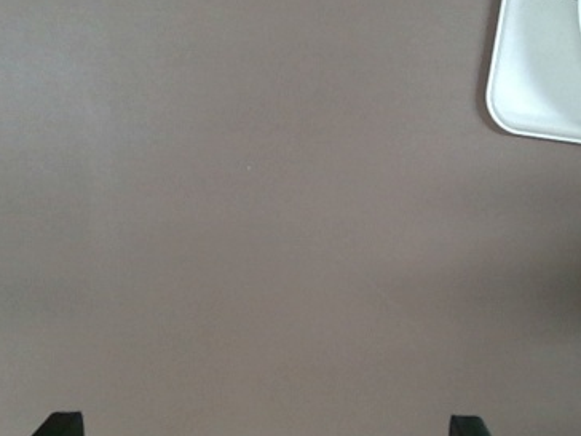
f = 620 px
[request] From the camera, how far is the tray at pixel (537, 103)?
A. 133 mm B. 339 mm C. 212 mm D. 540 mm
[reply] D. 540 mm
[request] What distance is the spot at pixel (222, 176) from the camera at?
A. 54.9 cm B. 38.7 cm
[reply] A. 54.9 cm
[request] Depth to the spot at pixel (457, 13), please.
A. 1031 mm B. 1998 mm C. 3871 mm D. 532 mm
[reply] D. 532 mm
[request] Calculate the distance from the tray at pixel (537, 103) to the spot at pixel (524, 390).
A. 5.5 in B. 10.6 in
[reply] B. 10.6 in
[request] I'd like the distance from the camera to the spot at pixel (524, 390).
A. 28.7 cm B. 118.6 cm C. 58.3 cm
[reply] C. 58.3 cm
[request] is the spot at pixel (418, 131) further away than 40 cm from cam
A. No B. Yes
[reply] B. Yes
